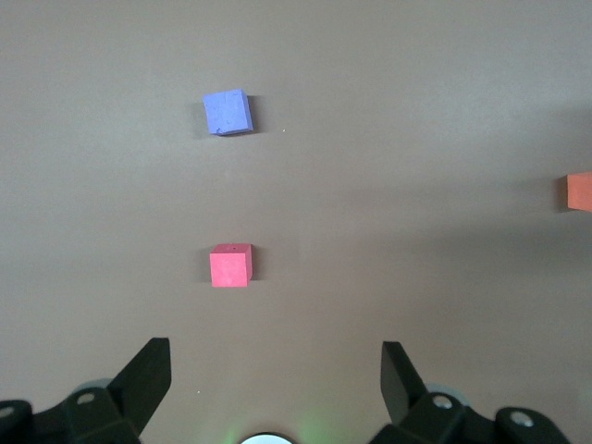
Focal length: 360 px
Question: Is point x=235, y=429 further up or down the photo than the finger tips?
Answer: Down

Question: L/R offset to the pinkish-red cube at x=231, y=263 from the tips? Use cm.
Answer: 10.1 cm to the left

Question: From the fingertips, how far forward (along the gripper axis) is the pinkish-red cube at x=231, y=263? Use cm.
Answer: Approx. 42.6 cm

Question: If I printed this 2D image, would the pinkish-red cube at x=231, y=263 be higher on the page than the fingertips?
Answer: Yes

